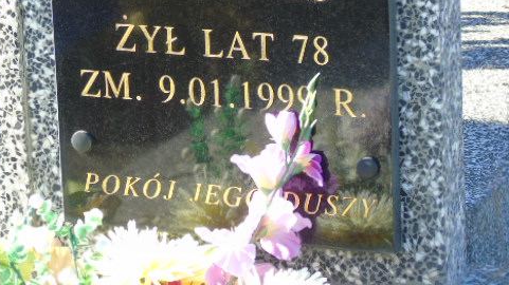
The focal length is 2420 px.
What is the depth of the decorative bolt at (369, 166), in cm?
261.7
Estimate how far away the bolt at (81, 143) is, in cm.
275.7
